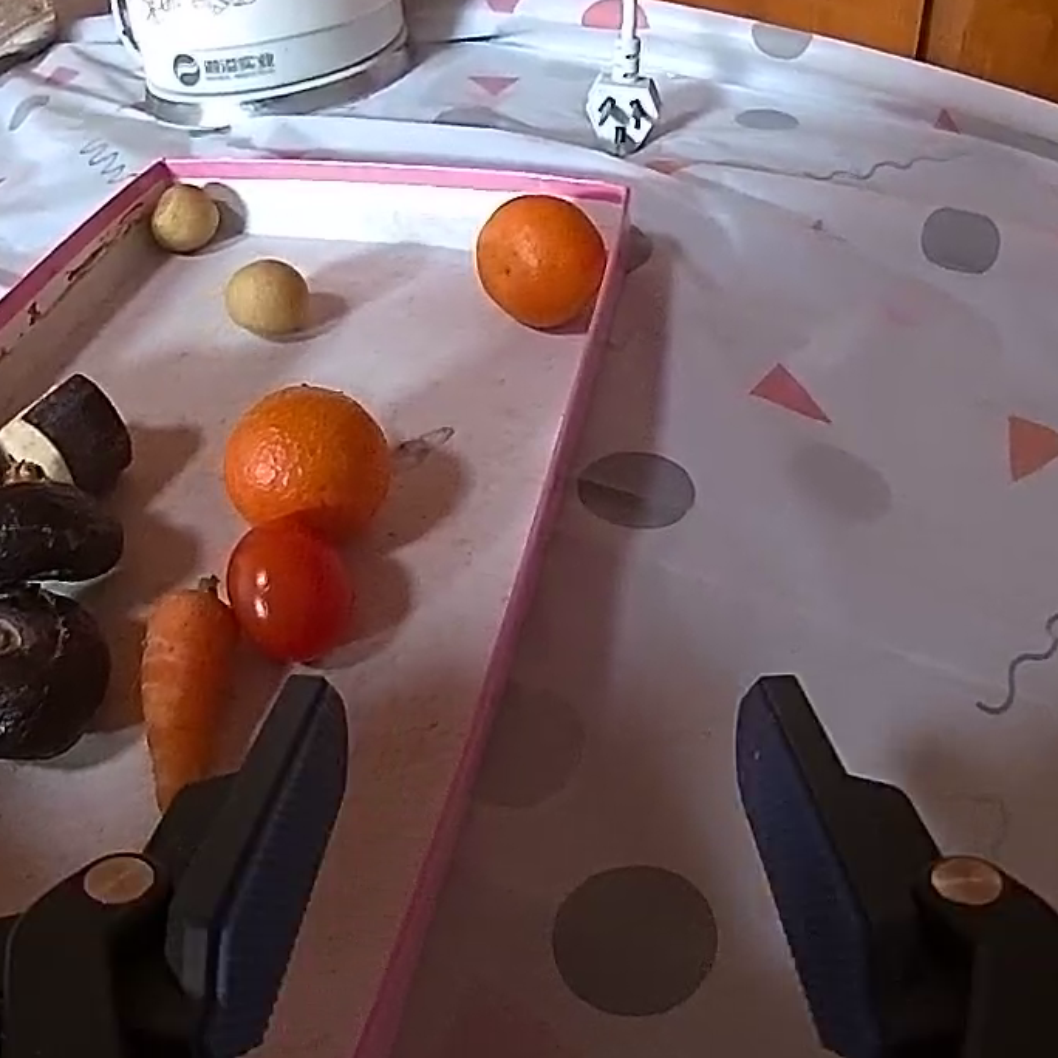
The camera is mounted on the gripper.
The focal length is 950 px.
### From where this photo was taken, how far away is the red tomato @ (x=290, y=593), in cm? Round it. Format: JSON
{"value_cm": 20}

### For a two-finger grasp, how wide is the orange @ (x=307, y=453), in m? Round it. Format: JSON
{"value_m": 0.04}

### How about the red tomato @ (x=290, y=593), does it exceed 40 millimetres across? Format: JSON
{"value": false}

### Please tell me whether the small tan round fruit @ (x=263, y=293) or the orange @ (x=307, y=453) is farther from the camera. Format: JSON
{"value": "small tan round fruit"}

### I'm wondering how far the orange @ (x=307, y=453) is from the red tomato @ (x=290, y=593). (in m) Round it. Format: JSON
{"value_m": 0.03}

